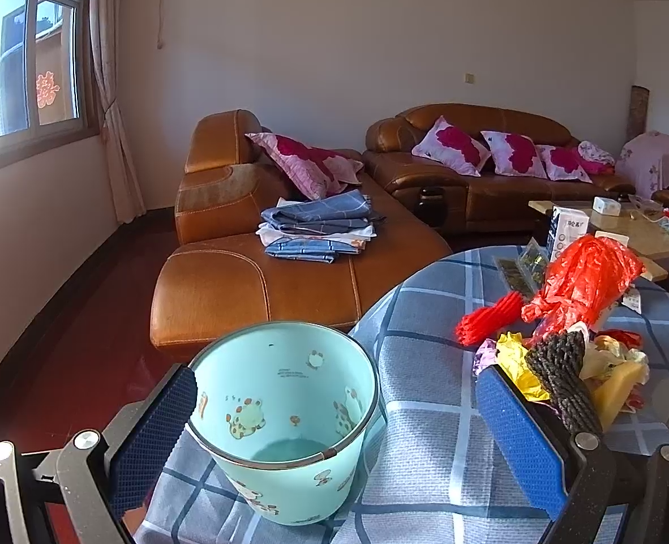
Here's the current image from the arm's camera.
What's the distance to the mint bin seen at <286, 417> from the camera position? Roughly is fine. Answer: 0.5 metres
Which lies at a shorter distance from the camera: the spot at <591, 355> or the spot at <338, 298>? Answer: the spot at <591, 355>
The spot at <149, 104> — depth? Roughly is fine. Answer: 2.2 metres
